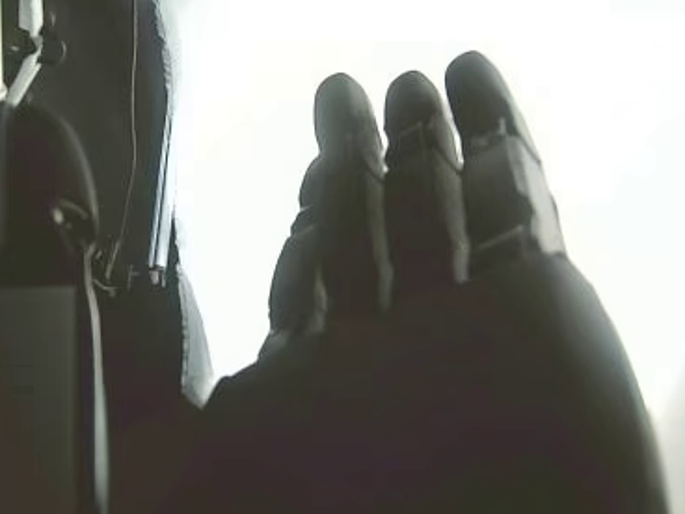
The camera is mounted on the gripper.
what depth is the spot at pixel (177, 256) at around 0.637 m
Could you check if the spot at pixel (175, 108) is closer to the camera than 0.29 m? no
